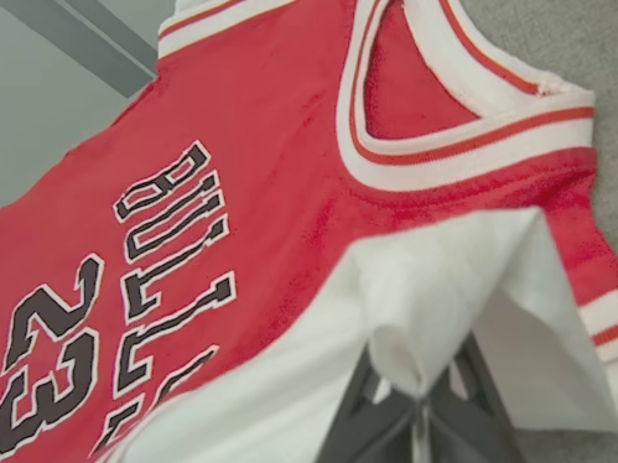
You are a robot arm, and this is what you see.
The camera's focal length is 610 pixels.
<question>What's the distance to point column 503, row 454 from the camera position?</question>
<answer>6.8 cm.</answer>
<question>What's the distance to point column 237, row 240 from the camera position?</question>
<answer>25.5 cm.</answer>
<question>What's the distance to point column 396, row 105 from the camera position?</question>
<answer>23.5 cm.</answer>
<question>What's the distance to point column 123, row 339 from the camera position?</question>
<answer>27.1 cm.</answer>
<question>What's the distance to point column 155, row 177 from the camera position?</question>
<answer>32.7 cm.</answer>
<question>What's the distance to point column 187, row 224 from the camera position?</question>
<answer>28.5 cm.</answer>
